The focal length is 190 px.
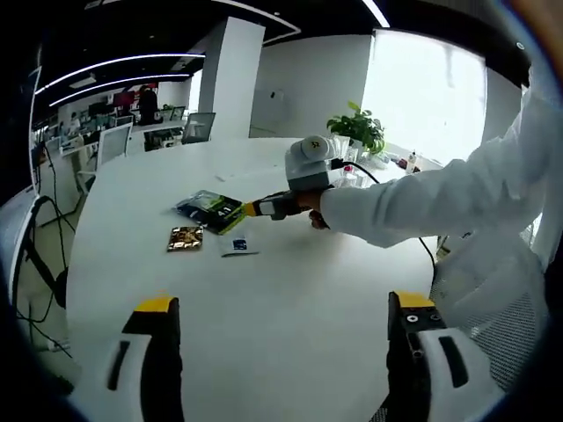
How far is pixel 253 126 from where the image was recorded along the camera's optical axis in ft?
11.607

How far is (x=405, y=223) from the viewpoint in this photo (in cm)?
18.5

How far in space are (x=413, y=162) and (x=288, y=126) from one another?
2.312 metres

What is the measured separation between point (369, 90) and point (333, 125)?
1.734 m

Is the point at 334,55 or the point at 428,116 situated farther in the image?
the point at 334,55

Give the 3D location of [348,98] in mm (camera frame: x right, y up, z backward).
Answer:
(930, 1643, -2244)

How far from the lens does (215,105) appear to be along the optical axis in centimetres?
230.7

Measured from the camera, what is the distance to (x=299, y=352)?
0.162m

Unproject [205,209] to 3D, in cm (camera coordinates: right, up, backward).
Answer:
(-17.0, 0.4, -37.1)

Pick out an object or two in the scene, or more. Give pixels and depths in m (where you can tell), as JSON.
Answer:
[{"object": "gold sachet", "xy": [185, 238], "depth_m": 0.287}, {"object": "black cable", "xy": [358, 166]}, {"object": "potted plant", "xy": [356, 132], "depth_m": 0.958}, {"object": "packet", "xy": [208, 209], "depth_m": 0.373}, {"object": "small sachet", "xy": [237, 246], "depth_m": 0.295}]

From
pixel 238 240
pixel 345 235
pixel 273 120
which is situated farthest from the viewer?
pixel 273 120

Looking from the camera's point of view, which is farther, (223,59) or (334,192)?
(223,59)

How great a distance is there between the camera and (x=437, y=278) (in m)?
0.279

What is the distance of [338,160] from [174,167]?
57.4 cm

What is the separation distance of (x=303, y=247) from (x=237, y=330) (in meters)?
0.183

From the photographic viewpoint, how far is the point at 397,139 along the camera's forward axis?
2013 mm

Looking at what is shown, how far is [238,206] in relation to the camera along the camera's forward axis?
40.4 cm

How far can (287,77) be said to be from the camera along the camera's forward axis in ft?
8.948
